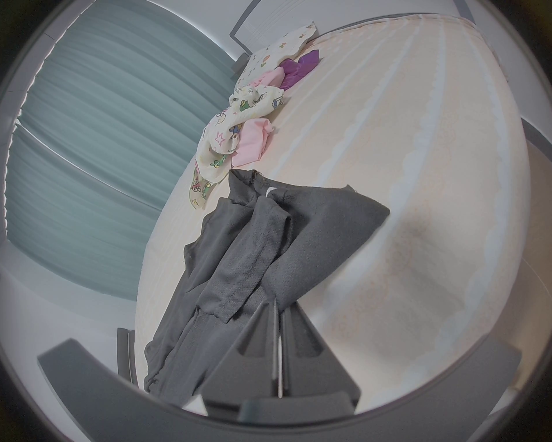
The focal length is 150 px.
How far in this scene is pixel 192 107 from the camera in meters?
1.10

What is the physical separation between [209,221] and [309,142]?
19.6 centimetres

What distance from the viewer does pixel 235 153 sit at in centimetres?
29.2

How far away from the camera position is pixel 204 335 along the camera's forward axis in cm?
14.7

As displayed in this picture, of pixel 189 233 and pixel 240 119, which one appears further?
pixel 189 233

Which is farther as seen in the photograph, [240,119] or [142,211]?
[142,211]

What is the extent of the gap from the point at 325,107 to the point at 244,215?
0.20 meters

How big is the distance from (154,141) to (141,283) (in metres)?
1.22

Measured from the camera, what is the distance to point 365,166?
4.63 inches

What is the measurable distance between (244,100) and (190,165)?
840mm

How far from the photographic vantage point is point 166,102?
3.098 feet

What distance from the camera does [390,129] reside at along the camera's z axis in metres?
0.11

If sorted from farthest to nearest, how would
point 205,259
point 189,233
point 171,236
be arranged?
point 171,236, point 189,233, point 205,259

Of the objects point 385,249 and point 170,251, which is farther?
point 170,251

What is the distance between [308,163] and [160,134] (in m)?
1.60

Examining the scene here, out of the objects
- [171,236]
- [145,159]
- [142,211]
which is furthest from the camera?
[142,211]

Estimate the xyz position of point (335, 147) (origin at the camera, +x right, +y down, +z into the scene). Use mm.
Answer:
(65, -81, 150)

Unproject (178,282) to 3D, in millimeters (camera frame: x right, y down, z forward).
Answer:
(-195, 123, 255)

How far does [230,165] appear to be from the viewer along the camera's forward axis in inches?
12.17

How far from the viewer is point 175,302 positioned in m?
0.23

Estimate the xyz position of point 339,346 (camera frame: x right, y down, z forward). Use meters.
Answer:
(0.042, 0.082, 0.076)

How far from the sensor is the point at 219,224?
0.22 metres

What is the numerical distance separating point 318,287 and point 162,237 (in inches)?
30.60
